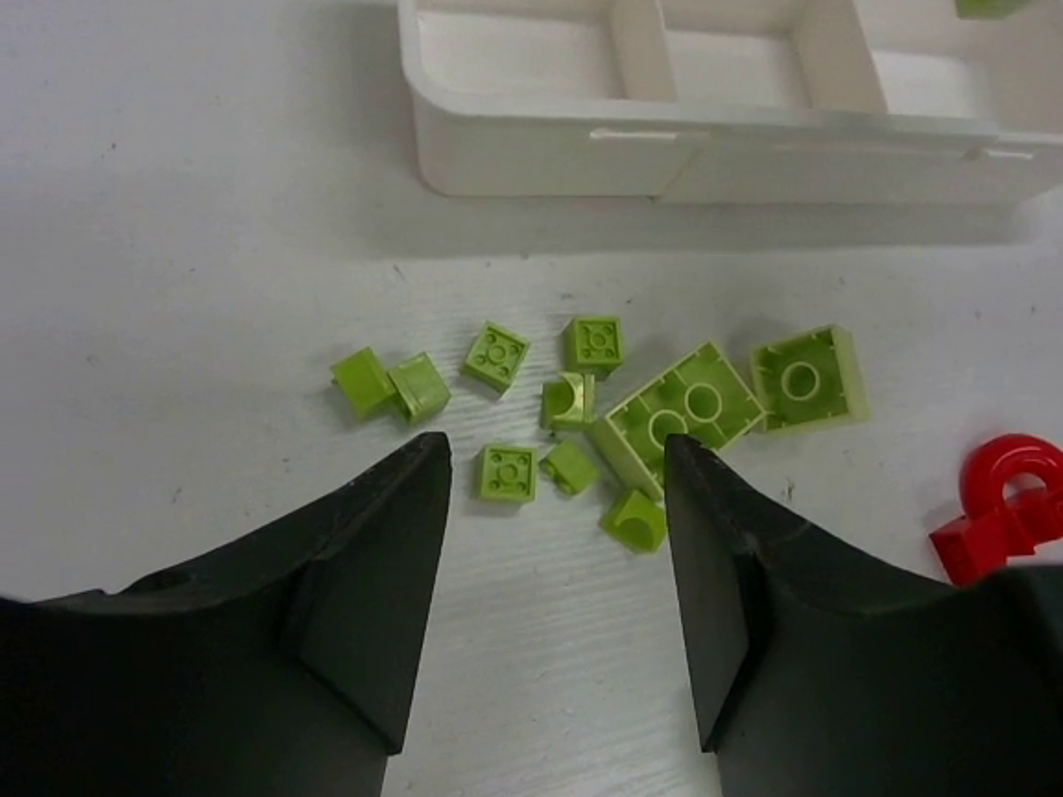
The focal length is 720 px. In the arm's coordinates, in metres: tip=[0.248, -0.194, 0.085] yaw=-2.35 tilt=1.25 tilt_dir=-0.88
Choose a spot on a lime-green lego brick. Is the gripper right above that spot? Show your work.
Lime-green lego brick: pixel (809, 388)
Where the gripper would land: (507, 502)
Error right in the image ≈ 0.098 m
Error up in the image ≈ 0.040 m
Image right, in the arm's axes = (cos(yaw), sin(yaw)) = (cos(-2.35), sin(-2.35)) = (-0.703, -0.711)
Image up, in the arm's axes = (-sin(yaw), cos(yaw)) = (0.711, -0.703)
Move = error right * image right + error up * image up = 0.098 * (-0.703, -0.711) + 0.040 * (0.711, -0.703) = (-0.040, -0.098) m
Goal = tip + move = (0.248, -0.194) + (-0.040, -0.098) = (0.208, -0.292) m
Distance to move = sqrt((-0.040)^2 + (-0.098)^2) = 0.106 m
Lined up (within 0.02 m)? 0.106 >= 0.02, so no
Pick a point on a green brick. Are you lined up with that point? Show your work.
Green brick: pixel (698, 397)
Where the gripper would land: (507, 502)
Error right in the image ≈ 0.060 m
Error up in the image ≈ 0.036 m
Image right, in the arm's axes = (cos(yaw), sin(yaw)) = (cos(-2.35), sin(-2.35)) = (-0.703, -0.711)
Image up, in the arm's axes = (-sin(yaw), cos(yaw)) = (0.711, -0.703)
Move = error right * image right + error up * image up = 0.060 * (-0.703, -0.711) + 0.036 * (0.711, -0.703) = (-0.017, -0.068) m
Goal = tip + move = (0.248, -0.194) + (-0.017, -0.068) = (0.231, -0.262) m
Distance to move = sqrt((-0.017)^2 + (-0.068)^2) = 0.070 m
Lined up (within 0.02 m)? 0.070 >= 0.02, so no
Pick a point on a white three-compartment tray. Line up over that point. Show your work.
White three-compartment tray: pixel (744, 45)
Where the gripper would land: (507, 502)
Error right in the image ≈ 0.093 m
Error up in the image ≈ 0.196 m
Image right, in the arm's axes = (cos(yaw), sin(yaw)) = (cos(-2.35), sin(-2.35)) = (-0.703, -0.711)
Image up, in the arm's axes = (-sin(yaw), cos(yaw)) = (0.711, -0.703)
Move = error right * image right + error up * image up = 0.093 * (-0.703, -0.711) + 0.196 * (0.711, -0.703) = (0.074, -0.204) m
Goal = tip + move = (0.248, -0.194) + (0.074, -0.204) = (0.322, -0.398) m
Distance to move = sqrt(0.074^2 + (-0.204)^2) = 0.217 m
Lined up before moving (within 0.02 m)? 0.217 >= 0.02, so no
